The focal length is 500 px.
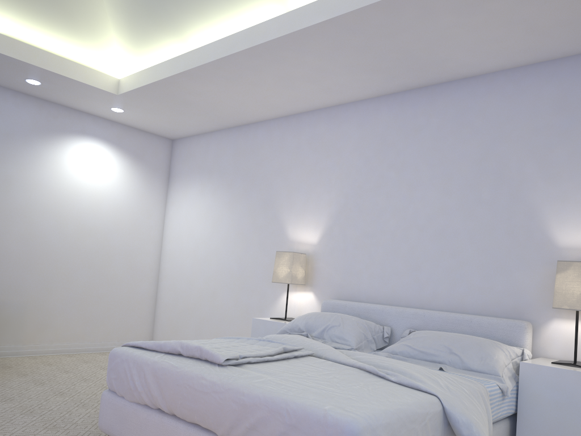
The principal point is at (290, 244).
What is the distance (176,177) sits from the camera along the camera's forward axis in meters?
5.92

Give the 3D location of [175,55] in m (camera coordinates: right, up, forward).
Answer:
(-0.97, 1.59, 4.22)

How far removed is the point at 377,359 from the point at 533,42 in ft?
6.98

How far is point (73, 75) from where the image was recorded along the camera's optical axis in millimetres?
4314

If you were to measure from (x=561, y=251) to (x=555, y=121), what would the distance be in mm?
828

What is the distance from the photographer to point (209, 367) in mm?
2281

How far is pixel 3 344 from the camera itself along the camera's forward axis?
15.4 ft

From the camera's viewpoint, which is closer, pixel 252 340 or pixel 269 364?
pixel 269 364

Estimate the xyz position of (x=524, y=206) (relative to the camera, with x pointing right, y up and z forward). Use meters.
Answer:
(1.52, 0.25, 3.26)

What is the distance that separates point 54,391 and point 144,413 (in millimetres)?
1621

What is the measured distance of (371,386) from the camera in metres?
2.16

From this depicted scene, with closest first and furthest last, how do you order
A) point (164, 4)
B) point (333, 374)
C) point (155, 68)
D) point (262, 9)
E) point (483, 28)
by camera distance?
point (333, 374) → point (483, 28) → point (262, 9) → point (164, 4) → point (155, 68)

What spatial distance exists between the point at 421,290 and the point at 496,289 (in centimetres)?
54

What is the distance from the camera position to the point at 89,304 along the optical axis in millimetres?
5317

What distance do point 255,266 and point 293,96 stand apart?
1631 millimetres

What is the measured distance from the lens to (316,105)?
446cm

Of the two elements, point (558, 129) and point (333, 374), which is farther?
point (558, 129)

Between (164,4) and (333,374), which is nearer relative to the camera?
(333,374)

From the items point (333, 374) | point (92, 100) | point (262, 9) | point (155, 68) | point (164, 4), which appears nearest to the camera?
point (333, 374)

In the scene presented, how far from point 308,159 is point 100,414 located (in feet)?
9.16

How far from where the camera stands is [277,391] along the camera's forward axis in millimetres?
1945

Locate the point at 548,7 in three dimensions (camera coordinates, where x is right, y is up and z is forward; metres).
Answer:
(1.38, 1.26, 2.68)

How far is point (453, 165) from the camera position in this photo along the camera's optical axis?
11.9ft
